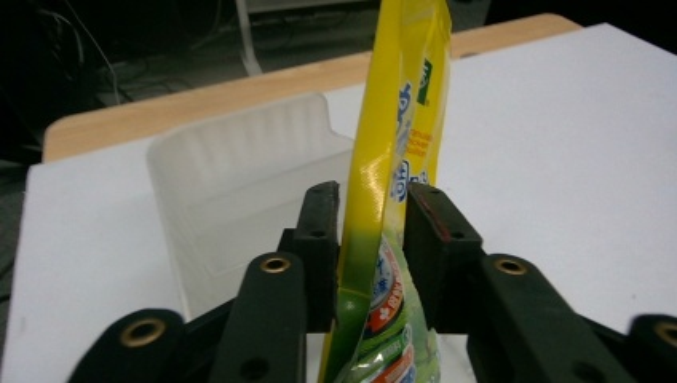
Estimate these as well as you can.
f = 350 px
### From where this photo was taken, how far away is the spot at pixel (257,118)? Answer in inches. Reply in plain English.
In this image, the depth of the spot at pixel (257,118) is roughly 9.3 in.

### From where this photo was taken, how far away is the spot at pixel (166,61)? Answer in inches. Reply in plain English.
In this image, the depth of the spot at pixel (166,61) is roughly 61.3 in.

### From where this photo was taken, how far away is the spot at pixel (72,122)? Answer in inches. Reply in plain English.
In this image, the depth of the spot at pixel (72,122) is roughly 15.3 in.

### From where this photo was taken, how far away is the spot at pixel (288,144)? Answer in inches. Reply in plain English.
In this image, the depth of the spot at pixel (288,144) is roughly 10.2 in.

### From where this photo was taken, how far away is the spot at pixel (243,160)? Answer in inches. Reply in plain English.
In this image, the depth of the spot at pixel (243,160) is roughly 9.9 in.

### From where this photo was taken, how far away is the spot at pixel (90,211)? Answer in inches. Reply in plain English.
In this image, the depth of the spot at pixel (90,211) is roughly 11.2 in.

